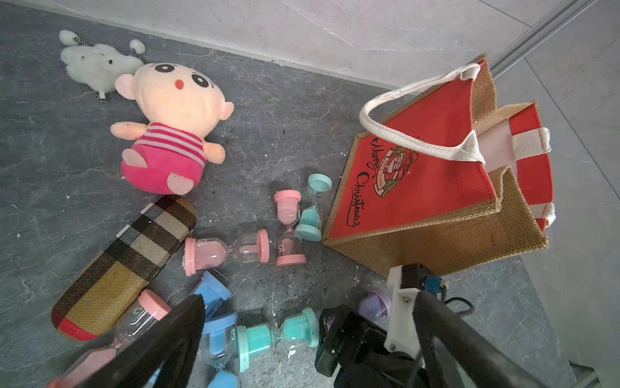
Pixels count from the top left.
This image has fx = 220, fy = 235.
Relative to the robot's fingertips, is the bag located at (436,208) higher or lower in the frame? Higher
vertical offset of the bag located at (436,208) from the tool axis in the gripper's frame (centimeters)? Down by 3.4 centimeters
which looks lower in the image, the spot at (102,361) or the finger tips The spot at (102,361)
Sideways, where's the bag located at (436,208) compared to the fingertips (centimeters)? Right by 13.3 centimeters
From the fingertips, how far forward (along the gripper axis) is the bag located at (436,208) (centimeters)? 13.1 centimeters
